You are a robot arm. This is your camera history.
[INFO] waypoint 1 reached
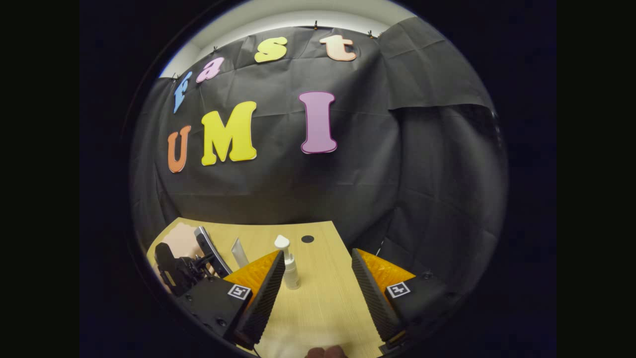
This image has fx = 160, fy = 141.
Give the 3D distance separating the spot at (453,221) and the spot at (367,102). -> Roughly 714 millimeters.
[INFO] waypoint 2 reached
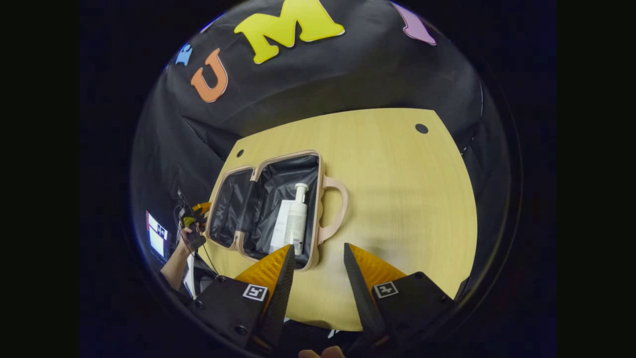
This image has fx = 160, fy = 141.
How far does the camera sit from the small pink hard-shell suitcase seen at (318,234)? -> Its depth is about 368 millimeters.
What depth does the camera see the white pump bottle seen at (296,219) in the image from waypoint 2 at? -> That's 386 millimeters.
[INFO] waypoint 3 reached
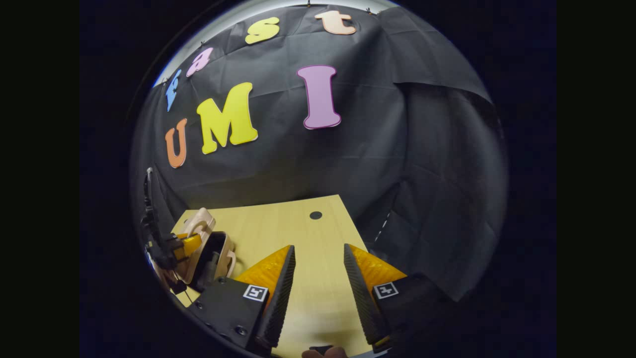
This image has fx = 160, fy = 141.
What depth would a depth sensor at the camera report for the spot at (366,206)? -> I'd say 908 millimeters.
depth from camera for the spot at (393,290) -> Close to 66 millimeters.
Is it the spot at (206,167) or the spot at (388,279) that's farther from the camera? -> That would be the spot at (206,167).
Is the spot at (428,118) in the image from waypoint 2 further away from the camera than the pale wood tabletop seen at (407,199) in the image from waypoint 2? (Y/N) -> Y
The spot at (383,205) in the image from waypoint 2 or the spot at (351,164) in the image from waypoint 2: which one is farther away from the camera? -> My answer is the spot at (351,164) in the image from waypoint 2.
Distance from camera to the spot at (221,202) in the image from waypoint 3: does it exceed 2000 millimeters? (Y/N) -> N
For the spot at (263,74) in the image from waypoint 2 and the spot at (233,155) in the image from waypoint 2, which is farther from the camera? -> The spot at (233,155) in the image from waypoint 2 is the more distant one.
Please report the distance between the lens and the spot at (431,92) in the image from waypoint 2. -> It's about 421 millimeters away.
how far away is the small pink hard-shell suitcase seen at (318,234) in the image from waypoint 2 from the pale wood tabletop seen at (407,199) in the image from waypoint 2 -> It's about 243 millimeters.
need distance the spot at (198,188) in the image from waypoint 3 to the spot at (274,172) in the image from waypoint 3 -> Just about 449 millimeters.
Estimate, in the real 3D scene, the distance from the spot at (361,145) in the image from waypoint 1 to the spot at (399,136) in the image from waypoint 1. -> ~223 millimeters
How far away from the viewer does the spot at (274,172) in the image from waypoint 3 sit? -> 732 millimeters, roughly.
